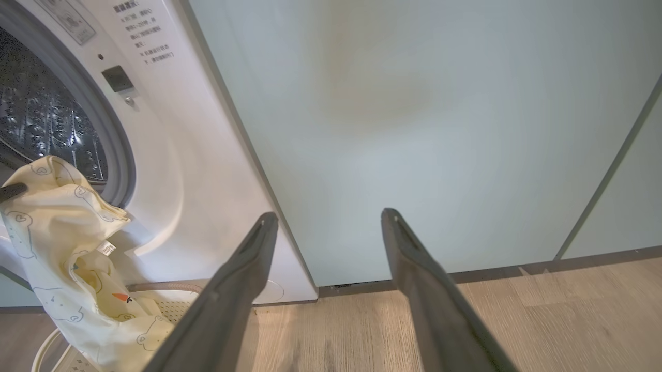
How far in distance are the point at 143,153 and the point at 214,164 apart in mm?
98

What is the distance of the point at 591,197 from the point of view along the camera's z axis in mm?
329

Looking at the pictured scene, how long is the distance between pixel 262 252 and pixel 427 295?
0.05 meters

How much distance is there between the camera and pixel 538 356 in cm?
39.8

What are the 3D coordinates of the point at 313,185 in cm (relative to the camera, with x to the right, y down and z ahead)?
(-2.1, -0.2, 31.1)

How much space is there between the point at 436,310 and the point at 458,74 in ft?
0.74

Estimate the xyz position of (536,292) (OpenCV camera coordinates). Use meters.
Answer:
(0.399, 0.203, 0.475)

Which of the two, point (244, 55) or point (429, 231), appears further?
point (429, 231)

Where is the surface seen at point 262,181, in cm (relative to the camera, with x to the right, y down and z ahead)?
(-8.4, -0.7, 31.3)

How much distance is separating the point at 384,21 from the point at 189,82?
0.592ft

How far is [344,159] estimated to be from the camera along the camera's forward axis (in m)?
0.29

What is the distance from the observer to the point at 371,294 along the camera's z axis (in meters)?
0.53

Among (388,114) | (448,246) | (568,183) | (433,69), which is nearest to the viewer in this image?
(433,69)

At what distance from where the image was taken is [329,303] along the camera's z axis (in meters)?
0.53

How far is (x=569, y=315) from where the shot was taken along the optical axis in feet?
1.42

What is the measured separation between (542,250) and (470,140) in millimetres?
288

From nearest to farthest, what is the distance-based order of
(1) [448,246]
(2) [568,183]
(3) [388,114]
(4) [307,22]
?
(4) [307,22]
(3) [388,114]
(2) [568,183]
(1) [448,246]

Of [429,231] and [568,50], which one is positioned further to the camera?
[429,231]

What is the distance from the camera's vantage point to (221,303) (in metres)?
0.07

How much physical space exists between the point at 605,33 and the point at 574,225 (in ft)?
0.93

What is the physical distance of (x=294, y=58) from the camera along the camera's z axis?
0.22m

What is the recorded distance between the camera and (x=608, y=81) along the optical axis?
8.95 inches

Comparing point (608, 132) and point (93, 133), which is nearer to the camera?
point (608, 132)
